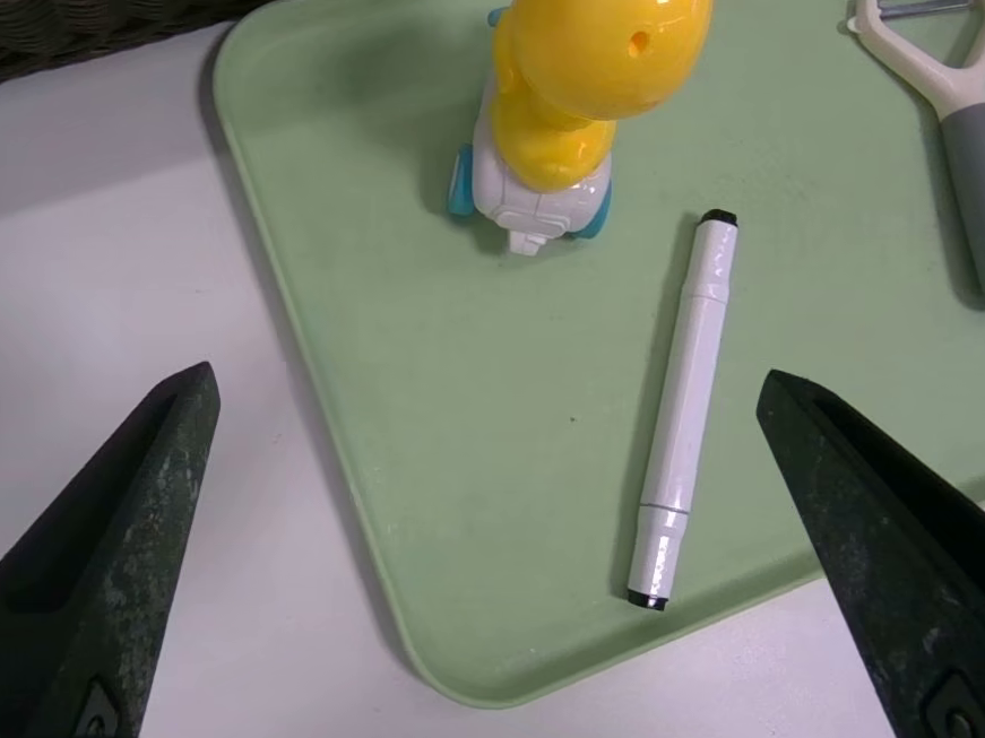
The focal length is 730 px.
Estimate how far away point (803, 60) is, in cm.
30.5
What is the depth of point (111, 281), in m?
0.27
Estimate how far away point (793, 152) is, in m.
0.30
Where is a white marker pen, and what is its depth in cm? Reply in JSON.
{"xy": [688, 407], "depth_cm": 26.9}
